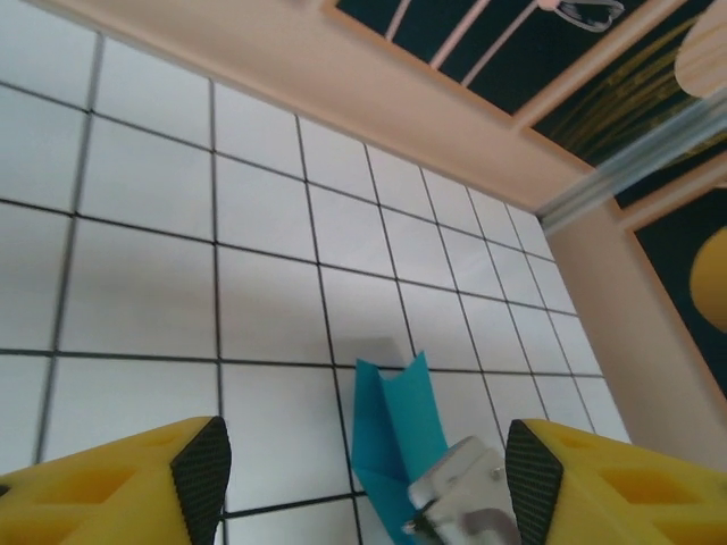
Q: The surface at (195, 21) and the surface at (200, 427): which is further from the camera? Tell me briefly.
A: the surface at (195, 21)
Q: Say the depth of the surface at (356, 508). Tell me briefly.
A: Roughly 0.331 m.
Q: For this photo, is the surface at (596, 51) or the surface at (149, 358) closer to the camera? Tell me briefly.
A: The surface at (149, 358), it seems.
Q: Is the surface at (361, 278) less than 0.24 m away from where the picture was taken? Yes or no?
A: no
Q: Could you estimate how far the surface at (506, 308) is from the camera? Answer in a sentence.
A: Its depth is about 0.594 m.
